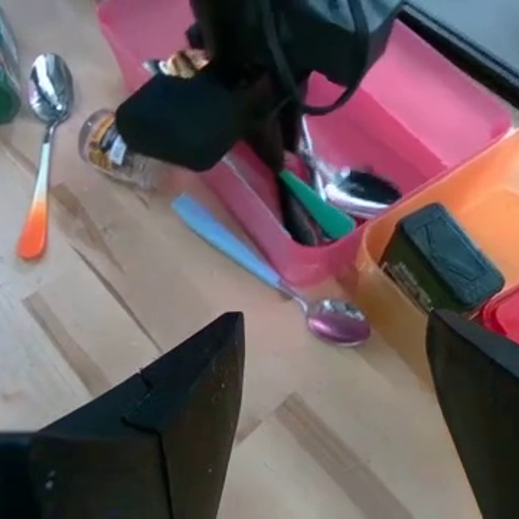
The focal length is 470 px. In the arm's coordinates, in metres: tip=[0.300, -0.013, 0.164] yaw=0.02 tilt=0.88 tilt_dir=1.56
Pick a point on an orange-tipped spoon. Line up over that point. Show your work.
Orange-tipped spoon: pixel (49, 77)
Where the gripper would land: (309, 446)
Offset right in the image ~ -0.198 m
Offset up in the image ~ 0.252 m
Image right, in the arm's axes = (cos(yaw), sin(yaw)) = (cos(0.02), sin(0.02)) = (1.000, 0.020)
Image up, in the arm's axes = (-sin(yaw), cos(yaw)) = (-0.020, 1.000)
Move = offset right * image right + offset up * image up = -0.198 * (1.000, 0.020) + 0.252 * (-0.020, 1.000) = (-0.203, 0.248) m
Goal = tip + move = (0.300, -0.013) + (-0.203, 0.248) = (0.097, 0.235) m
Length of the move = sqrt((-0.203)**2 + 0.248**2) = 0.320 m
Already lined up (within 0.02 m)? 0.320 >= 0.02, so no
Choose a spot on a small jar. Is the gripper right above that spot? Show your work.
Small jar: pixel (129, 167)
Where the gripper would land: (309, 446)
Offset right in the image ~ -0.123 m
Offset up in the image ~ 0.167 m
Image right, in the arm's axes = (cos(yaw), sin(yaw)) = (cos(0.02), sin(0.02)) = (1.000, 0.020)
Image up, in the arm's axes = (-sin(yaw), cos(yaw)) = (-0.020, 1.000)
Move = offset right * image right + offset up * image up = -0.123 * (1.000, 0.020) + 0.167 * (-0.020, 1.000) = (-0.126, 0.165) m
Goal = tip + move = (0.300, -0.013) + (-0.126, 0.165) = (0.174, 0.152) m
Length of the move = sqrt((-0.126)**2 + 0.165**2) = 0.208 m
Lined up (within 0.02 m)? 0.208 >= 0.02, so no
